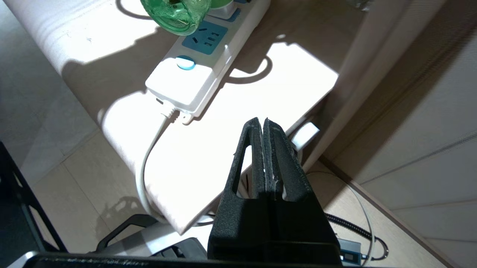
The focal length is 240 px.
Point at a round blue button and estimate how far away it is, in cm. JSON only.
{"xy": [186, 63], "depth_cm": 21.5}
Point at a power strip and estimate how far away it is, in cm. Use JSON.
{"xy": [183, 81], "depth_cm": 21.3}
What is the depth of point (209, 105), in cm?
23.4
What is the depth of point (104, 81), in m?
0.27
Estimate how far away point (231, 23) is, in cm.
22.6
